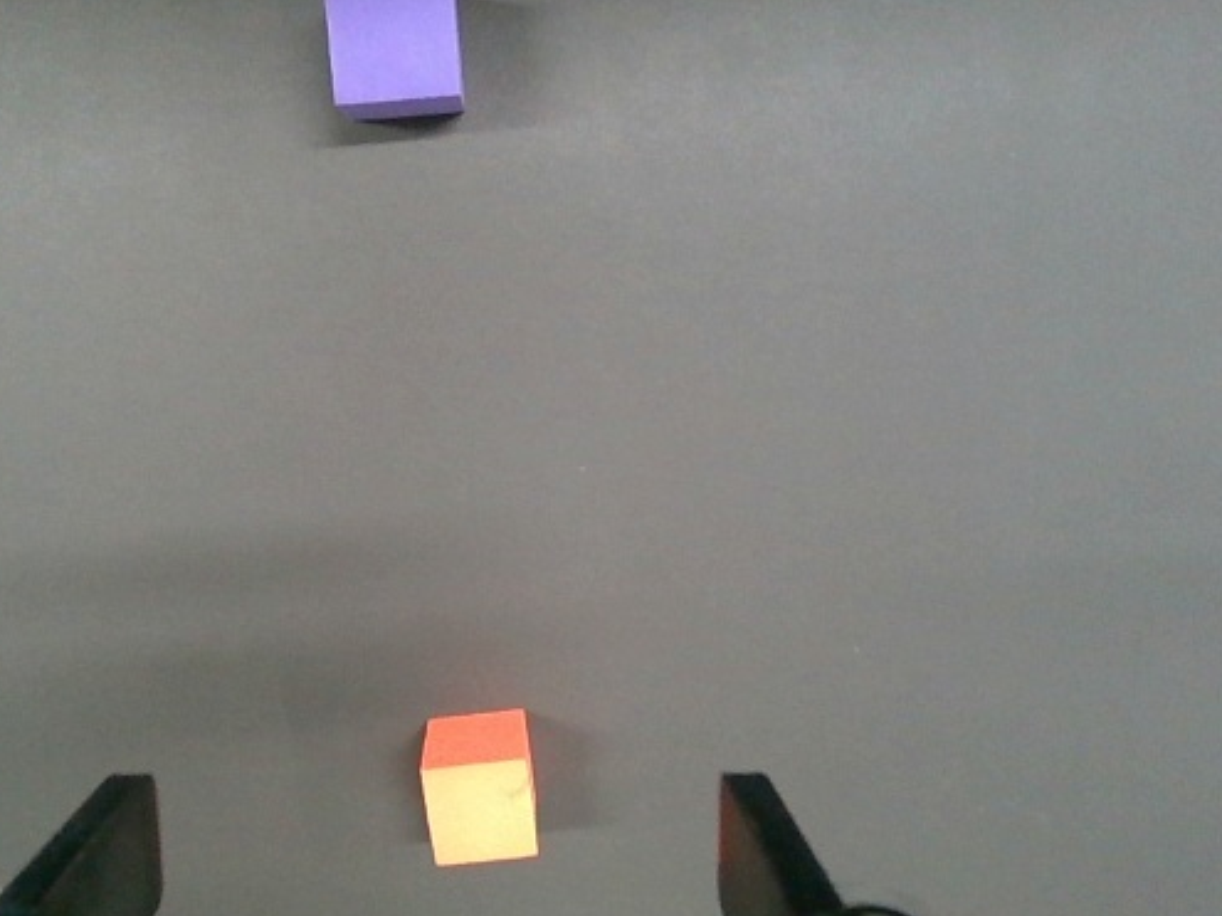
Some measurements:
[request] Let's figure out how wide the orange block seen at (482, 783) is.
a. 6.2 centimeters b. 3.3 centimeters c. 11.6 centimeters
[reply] a
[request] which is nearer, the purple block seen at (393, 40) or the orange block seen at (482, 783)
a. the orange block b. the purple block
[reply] b
